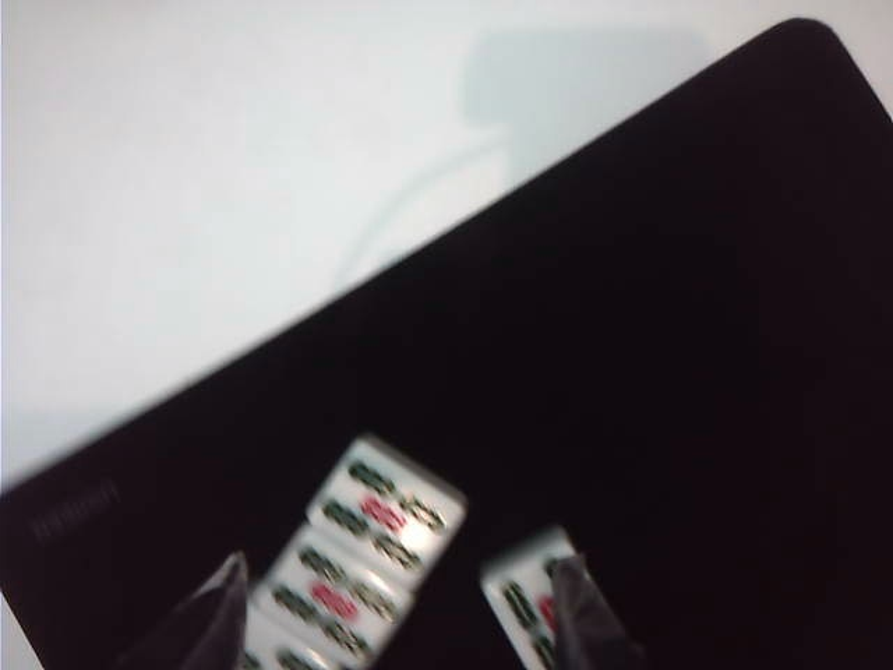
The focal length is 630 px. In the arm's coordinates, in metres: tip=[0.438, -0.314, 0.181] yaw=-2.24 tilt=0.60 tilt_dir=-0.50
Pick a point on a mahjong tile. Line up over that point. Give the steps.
Mahjong tile: at (385, 508)
Going straight down, the gripper lands at: (473, 475)
Error right in the picture ≈ -0.028 m
Error up in the picture ≈ -0.010 m
Picture right, in the arm's axes = (cos(yaw), sin(yaw)) = (cos(-2.24), sin(-2.24)) = (-0.620, -0.784)
Picture up, in the arm's axes = (-sin(yaw), cos(yaw)) = (0.784, -0.620)
Move = error right · picture right + error up · picture up = -0.028 · (-0.620, -0.784) + (-0.010) · (0.784, -0.620) = (0.010, 0.028) m
New position = tip + move = (0.438, -0.314) + (0.010, 0.028) = (0.448, -0.286) m
Length of the move = √(0.010² + 0.028²) = 0.030 m
Lined up to begin with (within 0.02 m)? 0.030 ≥ 0.02, so no
